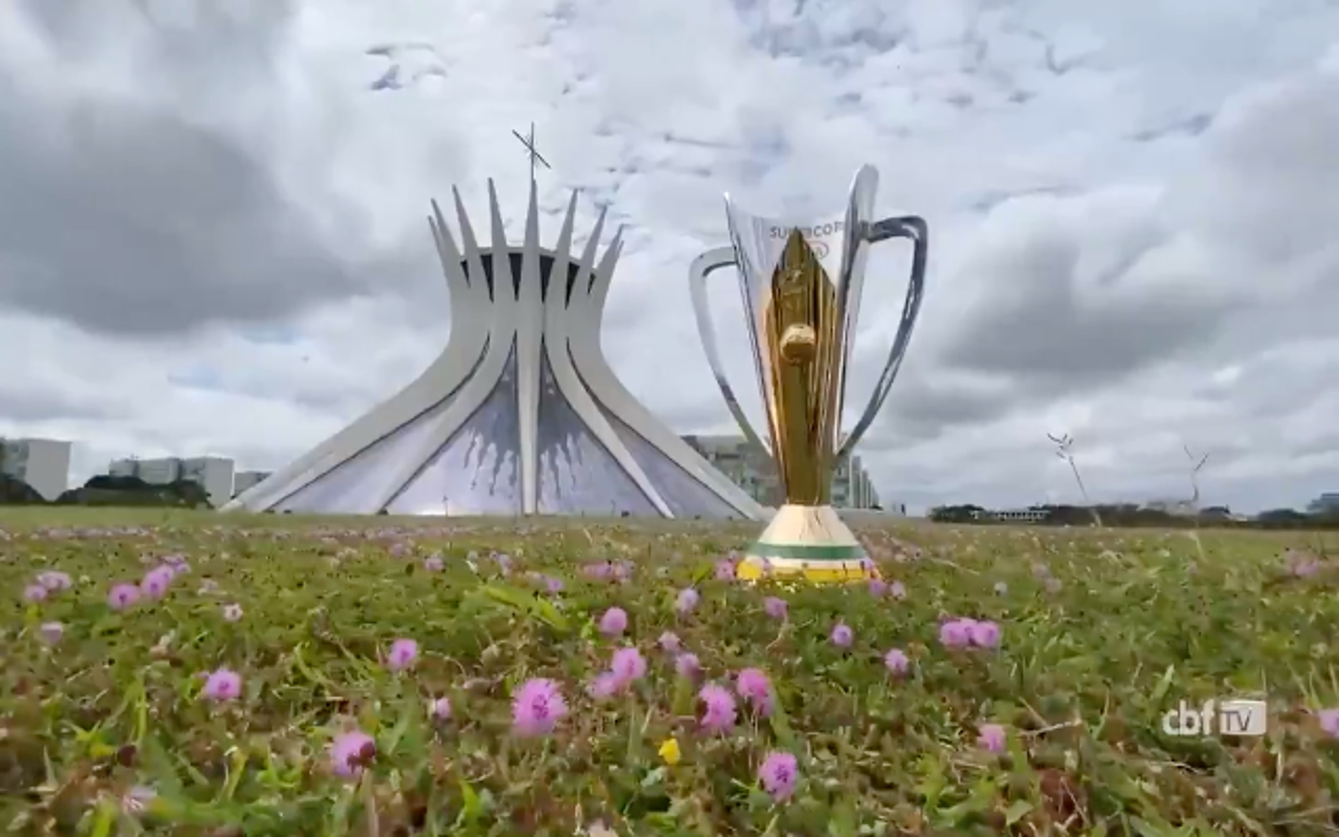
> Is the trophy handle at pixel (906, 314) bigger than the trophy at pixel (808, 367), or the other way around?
The trophy
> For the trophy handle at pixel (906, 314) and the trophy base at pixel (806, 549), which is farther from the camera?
The trophy handle
